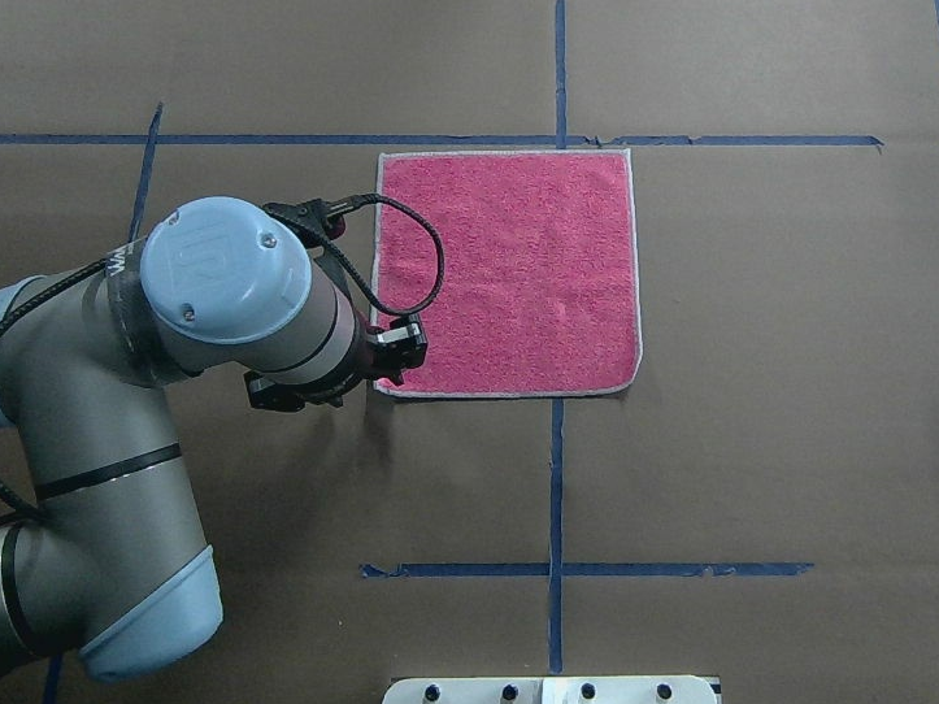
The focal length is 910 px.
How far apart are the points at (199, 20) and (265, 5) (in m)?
0.069
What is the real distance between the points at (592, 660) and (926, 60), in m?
0.660
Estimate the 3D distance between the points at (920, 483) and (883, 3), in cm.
49.4
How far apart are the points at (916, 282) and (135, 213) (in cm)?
73.9
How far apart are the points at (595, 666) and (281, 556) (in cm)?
27.5
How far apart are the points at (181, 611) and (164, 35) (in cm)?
64.5
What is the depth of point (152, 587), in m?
0.477
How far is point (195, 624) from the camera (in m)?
0.490
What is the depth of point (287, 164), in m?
0.887
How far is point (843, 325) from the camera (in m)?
0.829
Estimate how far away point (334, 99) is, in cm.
91.1
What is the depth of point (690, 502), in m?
0.779
